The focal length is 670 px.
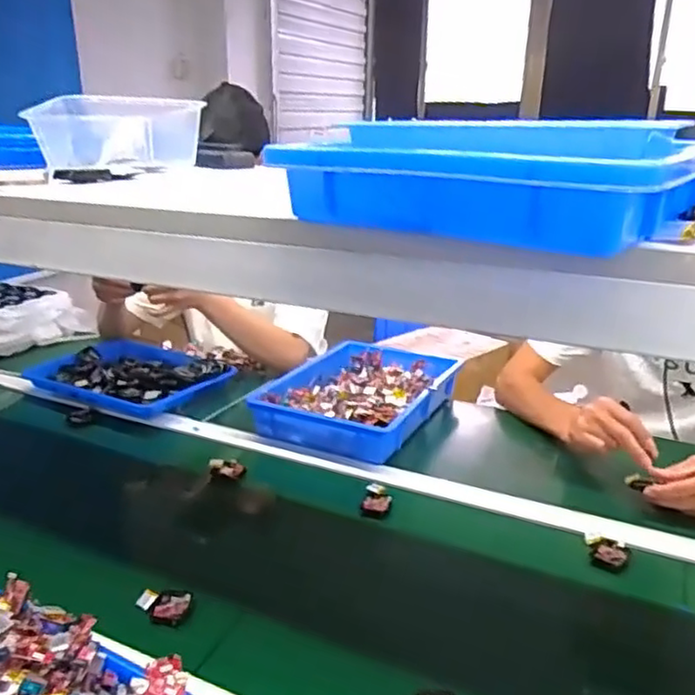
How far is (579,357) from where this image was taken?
1.13 meters

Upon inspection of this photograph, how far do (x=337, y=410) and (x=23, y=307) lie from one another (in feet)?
2.45

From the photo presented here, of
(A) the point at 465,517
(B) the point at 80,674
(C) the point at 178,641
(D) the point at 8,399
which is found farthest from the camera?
(D) the point at 8,399

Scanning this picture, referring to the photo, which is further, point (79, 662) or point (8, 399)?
point (8, 399)

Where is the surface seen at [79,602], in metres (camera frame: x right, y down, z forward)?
(-0.371, 0.354, 0.906)

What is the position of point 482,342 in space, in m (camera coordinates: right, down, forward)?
(0.544, -0.016, 2.729)

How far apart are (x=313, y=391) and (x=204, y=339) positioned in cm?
37.1

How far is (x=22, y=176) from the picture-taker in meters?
0.59

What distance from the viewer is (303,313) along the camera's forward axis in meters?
1.31

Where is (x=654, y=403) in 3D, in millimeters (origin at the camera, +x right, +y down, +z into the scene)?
(493, 92, 1093)

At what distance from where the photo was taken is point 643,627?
71.2 cm

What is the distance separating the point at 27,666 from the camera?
51.1 centimetres

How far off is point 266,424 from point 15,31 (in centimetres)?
117.0

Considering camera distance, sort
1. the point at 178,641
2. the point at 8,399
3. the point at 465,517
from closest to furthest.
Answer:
1. the point at 178,641
2. the point at 465,517
3. the point at 8,399

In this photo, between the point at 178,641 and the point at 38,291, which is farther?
the point at 38,291

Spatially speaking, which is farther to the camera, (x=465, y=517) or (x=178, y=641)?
(x=465, y=517)

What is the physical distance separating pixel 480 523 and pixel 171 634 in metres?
0.39

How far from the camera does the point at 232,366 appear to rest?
1.20 meters

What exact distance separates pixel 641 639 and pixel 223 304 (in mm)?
798

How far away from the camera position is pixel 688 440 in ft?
3.59

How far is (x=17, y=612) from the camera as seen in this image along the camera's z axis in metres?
0.60

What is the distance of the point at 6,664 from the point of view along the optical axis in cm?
51.0

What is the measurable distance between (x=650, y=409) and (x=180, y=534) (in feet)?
3.32
